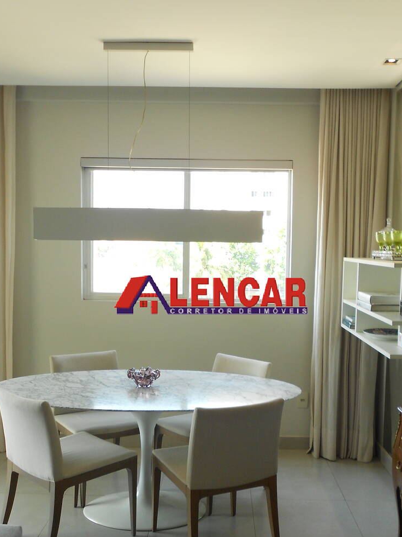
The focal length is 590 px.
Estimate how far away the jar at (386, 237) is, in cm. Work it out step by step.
Edges: (387, 218), (386, 251)
True size ≈ 23.4 cm
Apparent size = sqrt((387 - 386)^2 + (251 - 218)^2) = 33 px
Distance = focal length * true size / apparent size = 590 * 23.4 / 33 = 418.4 cm
